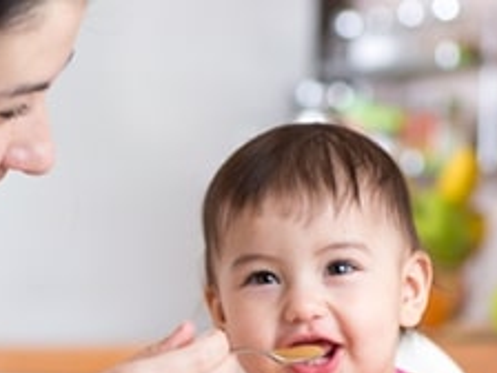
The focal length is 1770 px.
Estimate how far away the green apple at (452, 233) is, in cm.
295.7
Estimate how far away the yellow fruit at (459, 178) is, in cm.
300.6
